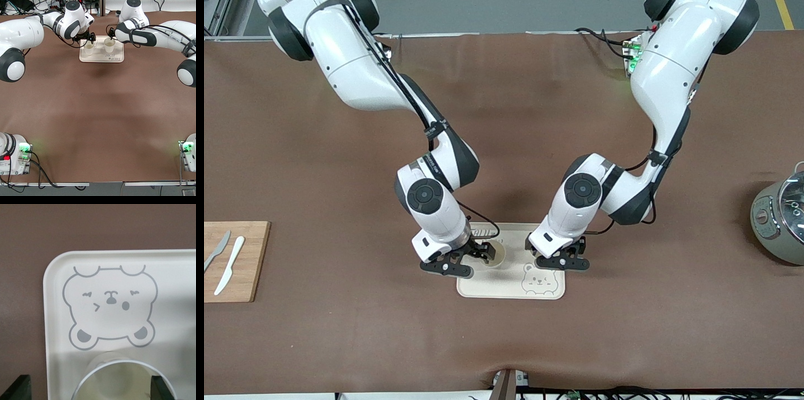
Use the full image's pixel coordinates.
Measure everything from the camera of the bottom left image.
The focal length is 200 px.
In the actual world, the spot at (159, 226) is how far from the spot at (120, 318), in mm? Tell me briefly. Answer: Measured in 3D, the distance from the spot at (159, 226) to the spot at (120, 318) is 113 mm.
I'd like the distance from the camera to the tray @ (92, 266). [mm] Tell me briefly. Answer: The depth of the tray @ (92, 266) is 222 mm.
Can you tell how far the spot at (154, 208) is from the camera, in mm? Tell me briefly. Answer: The distance between the lens and the spot at (154, 208) is 231 mm.
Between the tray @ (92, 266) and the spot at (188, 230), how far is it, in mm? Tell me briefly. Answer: The vector from the spot at (188, 230) to the tray @ (92, 266) has a length of 118 mm.
